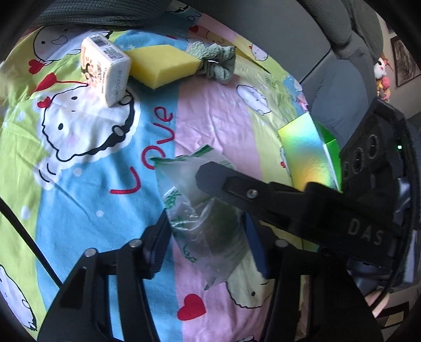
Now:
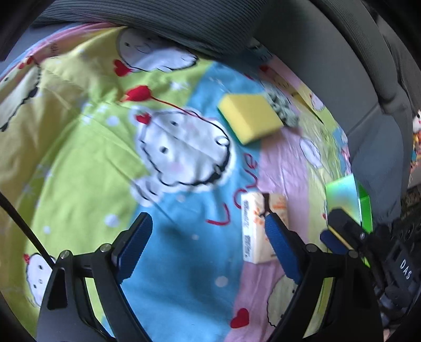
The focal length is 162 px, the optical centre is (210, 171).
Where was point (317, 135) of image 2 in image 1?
[262, 83]
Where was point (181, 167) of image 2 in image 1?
[76, 138]
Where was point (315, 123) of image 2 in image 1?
[259, 72]
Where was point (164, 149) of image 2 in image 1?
[60, 125]
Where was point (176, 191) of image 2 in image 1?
[73, 165]
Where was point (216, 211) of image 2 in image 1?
[119, 177]
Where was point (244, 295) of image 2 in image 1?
[186, 278]
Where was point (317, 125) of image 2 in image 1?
[261, 74]
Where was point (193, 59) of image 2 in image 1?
[104, 34]
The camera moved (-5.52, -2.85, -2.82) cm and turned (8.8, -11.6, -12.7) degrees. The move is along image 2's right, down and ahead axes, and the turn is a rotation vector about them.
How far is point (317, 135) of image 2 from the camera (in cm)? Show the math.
In image 1: (262, 83)
Lens distortion: too large to triangulate
Depth by eye ≈ 36.3 cm
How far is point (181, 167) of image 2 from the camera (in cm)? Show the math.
In image 1: (76, 138)
Lens distortion: too large to triangulate
Depth by eye ≈ 15.2 cm
